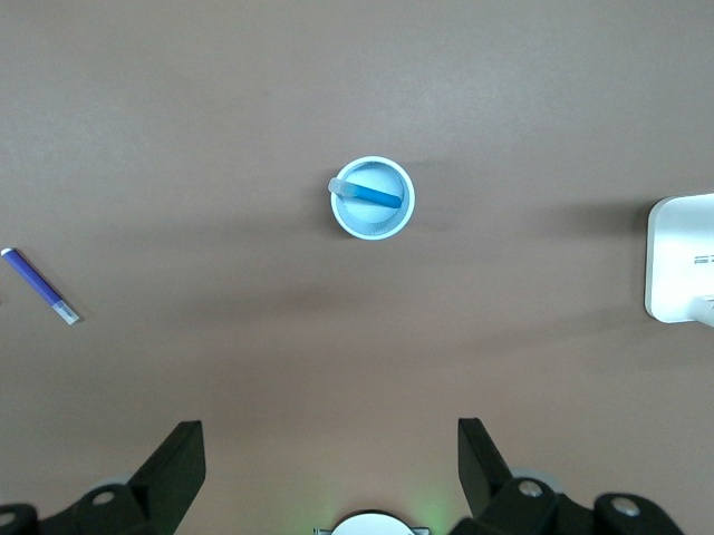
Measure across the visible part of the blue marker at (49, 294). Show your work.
True size ≈ 13.1 cm
Endpoints: (5, 249), (75, 321)
Size in the image = √((75 − 5)² + (321 − 249)²) = 100 px
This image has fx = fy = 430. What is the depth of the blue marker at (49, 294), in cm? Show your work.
Distance = focal length × true size / size in the image = 430 × 13.1 / 100 = 56.3 cm
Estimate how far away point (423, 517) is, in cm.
68.9
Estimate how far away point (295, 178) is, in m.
0.557
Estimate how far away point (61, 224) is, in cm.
58.2
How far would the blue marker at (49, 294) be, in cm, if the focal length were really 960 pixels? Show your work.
Distance = focal length × true size / size in the image = 960 × 13.1 / 100 = 125.8 cm
